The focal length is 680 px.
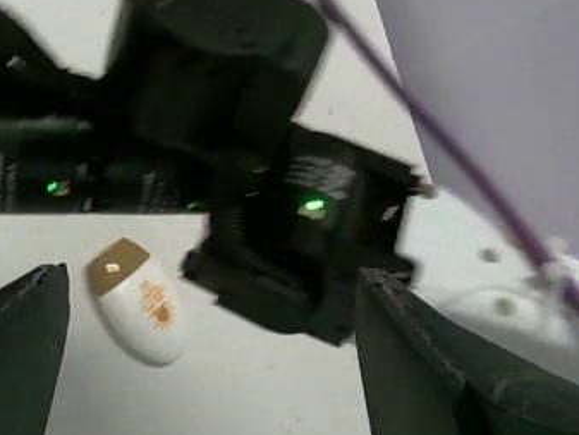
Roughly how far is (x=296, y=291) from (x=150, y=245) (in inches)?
11.81

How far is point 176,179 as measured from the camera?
0.26 metres

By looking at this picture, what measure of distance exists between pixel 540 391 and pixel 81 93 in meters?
0.20

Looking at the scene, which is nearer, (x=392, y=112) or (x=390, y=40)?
(x=392, y=112)

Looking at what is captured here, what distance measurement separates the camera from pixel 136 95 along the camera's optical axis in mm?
229

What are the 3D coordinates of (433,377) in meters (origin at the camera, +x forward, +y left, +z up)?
(0.091, -0.019, -0.021)

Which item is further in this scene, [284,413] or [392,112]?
[392,112]

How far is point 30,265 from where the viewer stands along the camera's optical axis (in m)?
0.46

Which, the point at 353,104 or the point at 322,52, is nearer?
the point at 322,52

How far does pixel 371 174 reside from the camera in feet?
0.93

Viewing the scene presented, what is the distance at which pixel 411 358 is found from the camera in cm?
10.2

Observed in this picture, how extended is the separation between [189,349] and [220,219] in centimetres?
30.3

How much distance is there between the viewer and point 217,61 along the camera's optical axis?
207 millimetres

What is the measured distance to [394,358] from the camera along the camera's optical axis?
0.11 meters

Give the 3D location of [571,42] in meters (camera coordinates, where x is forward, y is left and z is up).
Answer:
(0.799, -0.324, 0.203)

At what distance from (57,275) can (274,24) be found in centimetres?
11.3

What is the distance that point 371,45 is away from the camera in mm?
877

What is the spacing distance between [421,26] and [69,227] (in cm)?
61.6

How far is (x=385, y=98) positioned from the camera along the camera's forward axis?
0.85m

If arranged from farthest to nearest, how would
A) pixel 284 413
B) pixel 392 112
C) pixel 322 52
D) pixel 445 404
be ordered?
pixel 392 112 > pixel 284 413 > pixel 322 52 > pixel 445 404

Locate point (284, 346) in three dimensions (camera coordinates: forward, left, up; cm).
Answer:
(61.0, 0.5, -11.5)

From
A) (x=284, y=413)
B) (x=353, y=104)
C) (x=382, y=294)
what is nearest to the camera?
(x=382, y=294)

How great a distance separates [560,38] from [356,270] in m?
0.66
